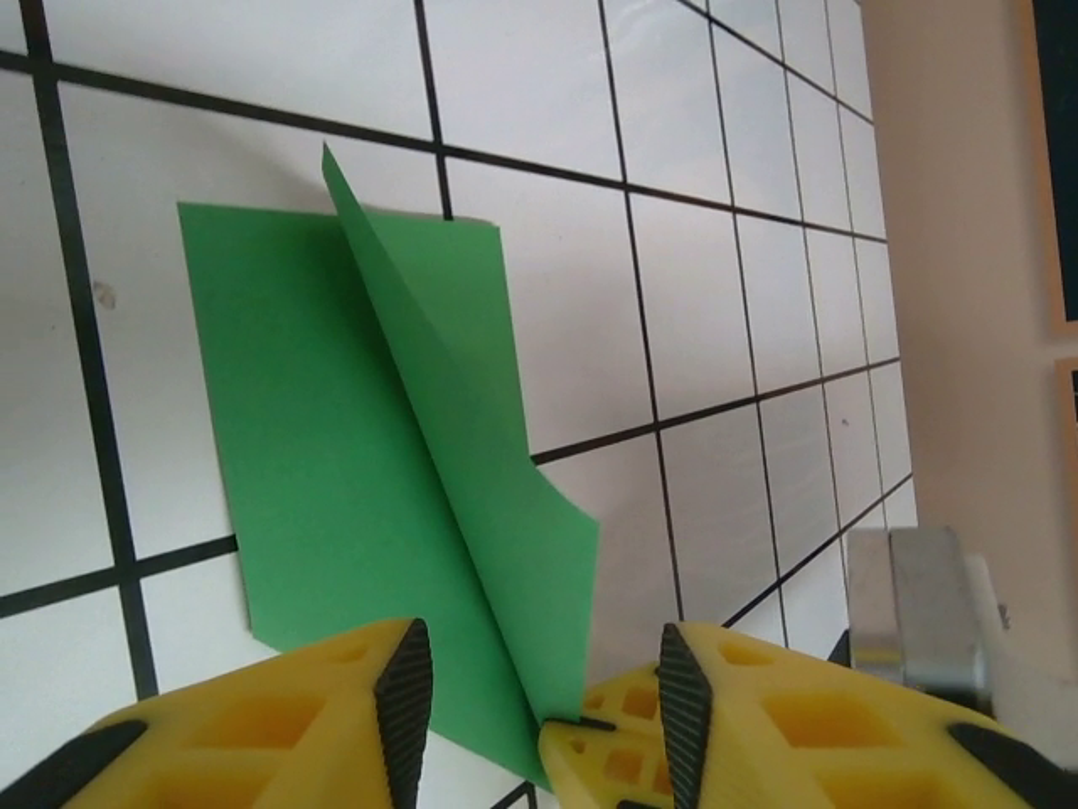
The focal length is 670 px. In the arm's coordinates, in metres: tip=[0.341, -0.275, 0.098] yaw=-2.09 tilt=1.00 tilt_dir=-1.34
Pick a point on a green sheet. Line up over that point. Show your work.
Green sheet: pixel (391, 498)
Where the gripper would land: (254, 595)
Gap right in the image ≈ 0.036 m
Gap up in the image ≈ 0.022 m
Image right, in the arm's axes = (cos(yaw), sin(yaw)) = (cos(-2.09), sin(-2.09)) = (-0.496, -0.868)
Image up, in the arm's axes = (-sin(yaw), cos(yaw)) = (0.868, -0.496)
Move = gap right × image right + gap up × image up = 0.036 × (-0.496, -0.868) + 0.022 × (0.868, -0.496) = (0.001, -0.042) m
New position = tip + move = (0.341, -0.275) + (0.001, -0.042) = (0.342, -0.317) m
Distance to move = √(0.001² + (-0.042)²) = 0.042 m
Already lined up (within 0.02 m)? 0.042 ≥ 0.02, so no
